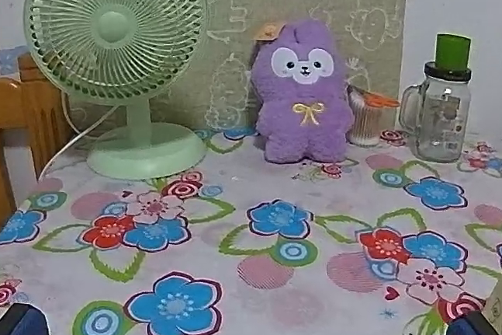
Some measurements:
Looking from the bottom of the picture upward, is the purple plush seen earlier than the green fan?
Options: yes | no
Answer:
yes
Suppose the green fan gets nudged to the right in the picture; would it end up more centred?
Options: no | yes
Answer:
yes
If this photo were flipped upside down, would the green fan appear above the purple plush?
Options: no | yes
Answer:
no
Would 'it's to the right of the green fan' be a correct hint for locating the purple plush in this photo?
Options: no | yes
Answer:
yes
